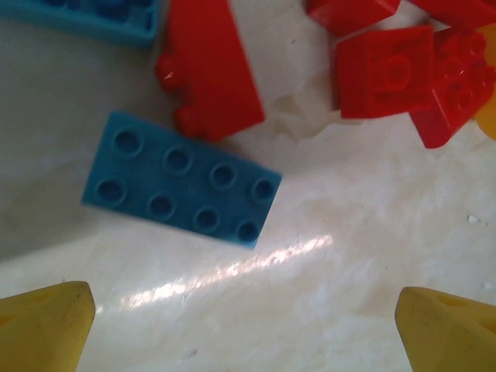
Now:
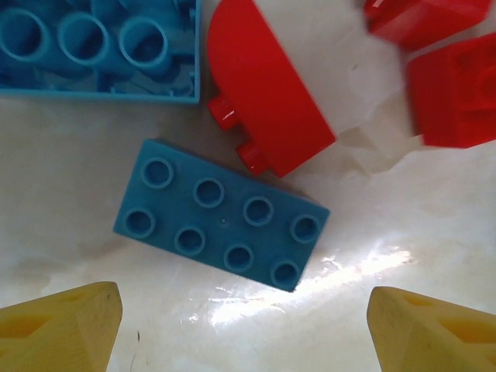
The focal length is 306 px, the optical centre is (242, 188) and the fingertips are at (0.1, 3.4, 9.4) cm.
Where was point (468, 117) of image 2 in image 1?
[376, 95]
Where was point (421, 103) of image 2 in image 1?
[342, 81]
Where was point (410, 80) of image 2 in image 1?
[334, 62]
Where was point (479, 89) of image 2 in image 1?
[386, 74]
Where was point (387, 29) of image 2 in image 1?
[321, 14]
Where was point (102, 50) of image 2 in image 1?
out of view
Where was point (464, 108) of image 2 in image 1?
[373, 87]
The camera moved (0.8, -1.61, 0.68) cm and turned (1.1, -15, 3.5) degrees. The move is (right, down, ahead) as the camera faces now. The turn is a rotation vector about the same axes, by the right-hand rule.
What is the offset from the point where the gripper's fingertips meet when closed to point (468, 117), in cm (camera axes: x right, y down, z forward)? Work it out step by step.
Same point in image 1: (376, 95)
Lens distortion: small
Corrected for the turn = (376, 95) rotated by (-1.1, 15, -3.5) degrees = (478, 74)
Parallax in y = 74 - 117 = -43 px
Pixels from centre = 74 - 188 = -114 px
Depth = (focal length · move down - pixels from centre · move ahead) / parallax = (306 · (-1.61) - (-114) · 0.68) / (-43) = (-492.66 - (-77.52)) / (-43) = -415.14 / (-43) = 9.7 cm
Right of the camera = (x - centre x) · depth / focal length = (468 - 242) · 9.7 / 306 = 7.2 cm
Down from the camera = (y - centre y) · depth / focal length = (117 - 188) · 9.7 / 306 = -2.3 cm
From the fingertips = (right, down, depth) - fingertips = (7.2, -2.3, 9.7) - (0.1, 3.4, 9.4) = (7.1, -5.7, 0.3) cm
Would closing now pinch that exact spot? no
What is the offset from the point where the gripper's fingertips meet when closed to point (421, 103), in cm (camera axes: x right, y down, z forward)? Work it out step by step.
Same point in image 1: (342, 81)
Lens distortion: small
Corrected for the turn = (342, 81) rotated by (-1.1, 15, -3.5) degrees = (432, 65)
Parallax in y = 65 - 103 = -38 px
Pixels from centre = 65 - 188 = -123 px
Depth = (focal length · move down - pixels from centre · move ahead) / parallax = (306 · (-1.61) - (-123) · 0.68) / (-38) = (-492.66 - (-83.64)) / (-38) = -409.02 / (-38) = 10.8 cm
Right of the camera = (x - centre x) · depth / focal length = (421 - 242) · 10.8 / 306 = 6.3 cm
Down from the camera = (y - centre y) · depth / focal length = (103 - 188) · 10.8 / 306 = -3.0 cm
From the fingertips = (right, down, depth) - fingertips = (6.3, -3.0, 10.8) - (0.1, 3.4, 9.4) = (6.2, -6.4, 1.4) cm
Would closing now pinch that exact spot? no
